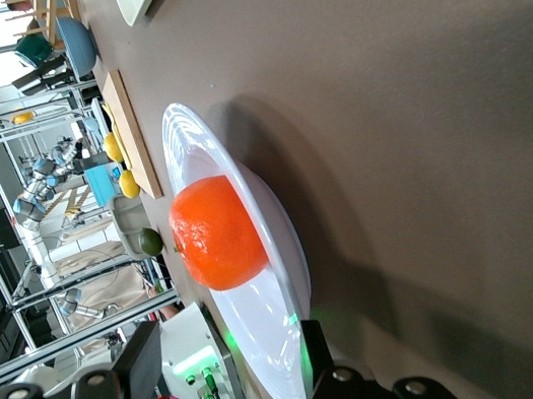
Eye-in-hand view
> How far apart are the jaw tips and the orange at (219,247)? Use cm. Just the number.
6.5
> How far into the scene is the plate at (260,311), counting from the camera? Use cm. Just the number.
30.8
> From the wrist camera, does the plate at (260,311) show up left or right of the gripper?
right
